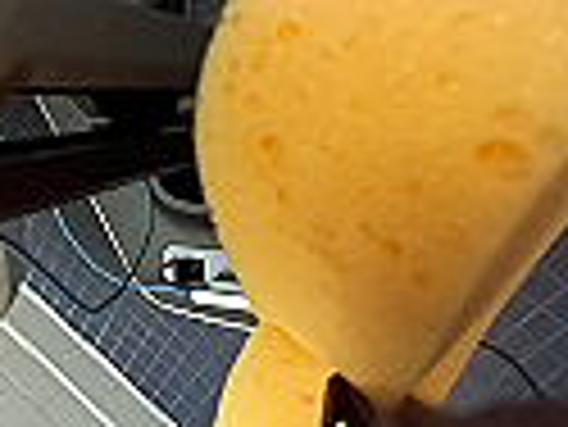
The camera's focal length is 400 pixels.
Let me know the depth of pixel (152, 333). Answer in cm. Number only. 97.7
How far back from the lens is pixel (56, 388)? Answer in cm. Number only. 98.2
how far pixel (29, 315) from pixel (56, 388)
Answer in cm. Number only. 22.2
camera distance: pixel (147, 229) less than pixel (147, 374)? (yes/no) yes
As seen in the photo, which lies farther from the camera: pixel (120, 202) or pixel (29, 315)? pixel (29, 315)
How far away does pixel (43, 406) sit from the point where this was shot? Answer in cm. Number only. 93.7
Length of the straight line joining pixel (120, 202) and pixel (152, 333)? Answer in cm. Number only. 60.3
